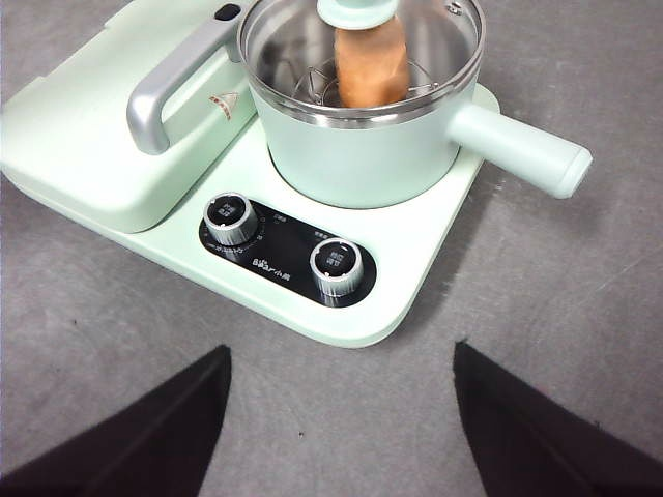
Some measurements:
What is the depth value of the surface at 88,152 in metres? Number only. 0.344
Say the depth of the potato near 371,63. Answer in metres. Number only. 0.297
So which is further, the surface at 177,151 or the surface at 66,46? surface at 66,46
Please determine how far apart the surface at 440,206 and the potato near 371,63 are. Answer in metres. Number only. 0.109
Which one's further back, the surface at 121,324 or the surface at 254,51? surface at 121,324
